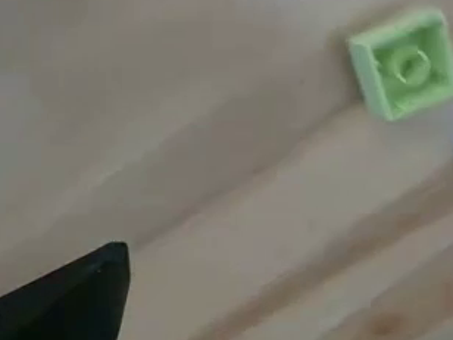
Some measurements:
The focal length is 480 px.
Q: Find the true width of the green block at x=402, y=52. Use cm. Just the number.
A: 3.5
